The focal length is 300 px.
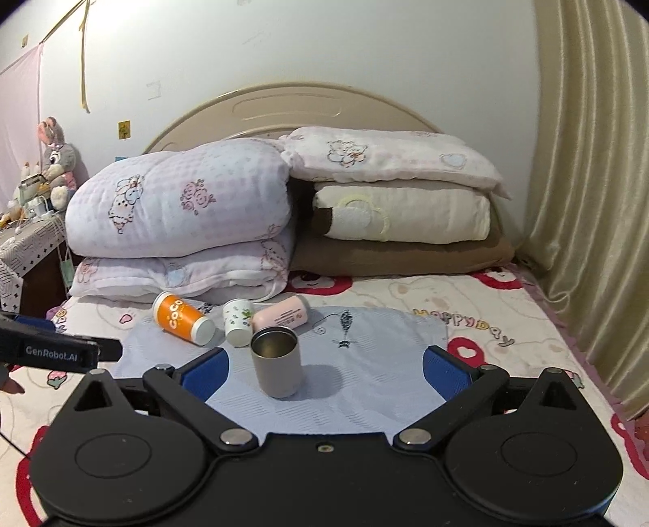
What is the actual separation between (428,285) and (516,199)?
2.739ft

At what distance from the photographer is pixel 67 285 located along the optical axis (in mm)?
1067

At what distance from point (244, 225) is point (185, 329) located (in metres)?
0.26

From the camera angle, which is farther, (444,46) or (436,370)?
(444,46)

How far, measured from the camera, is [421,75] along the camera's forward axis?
94.2 centimetres

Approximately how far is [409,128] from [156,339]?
106.4cm

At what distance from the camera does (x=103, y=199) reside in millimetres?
589

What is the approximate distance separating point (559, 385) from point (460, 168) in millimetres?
761

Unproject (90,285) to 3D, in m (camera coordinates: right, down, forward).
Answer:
(-0.647, 0.011, 0.641)

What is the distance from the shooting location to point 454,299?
73.7 cm

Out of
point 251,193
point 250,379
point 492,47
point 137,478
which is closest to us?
point 137,478

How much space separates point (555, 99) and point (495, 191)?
64.1cm

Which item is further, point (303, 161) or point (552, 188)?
point (552, 188)

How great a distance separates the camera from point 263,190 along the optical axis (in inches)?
24.18

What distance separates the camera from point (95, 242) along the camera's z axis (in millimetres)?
600

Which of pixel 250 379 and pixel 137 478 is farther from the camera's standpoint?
pixel 250 379

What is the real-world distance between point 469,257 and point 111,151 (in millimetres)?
1569

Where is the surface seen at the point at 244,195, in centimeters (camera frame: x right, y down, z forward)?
(-17.4, -18.2, 60.7)

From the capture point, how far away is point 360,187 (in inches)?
28.77

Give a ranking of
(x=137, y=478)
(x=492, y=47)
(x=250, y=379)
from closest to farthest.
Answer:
(x=137, y=478) → (x=250, y=379) → (x=492, y=47)

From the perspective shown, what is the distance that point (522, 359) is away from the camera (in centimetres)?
54.9

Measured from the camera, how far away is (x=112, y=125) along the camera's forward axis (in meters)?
1.02

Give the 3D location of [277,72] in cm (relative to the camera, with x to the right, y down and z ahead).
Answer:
(-18.8, -80.4, 95.2)
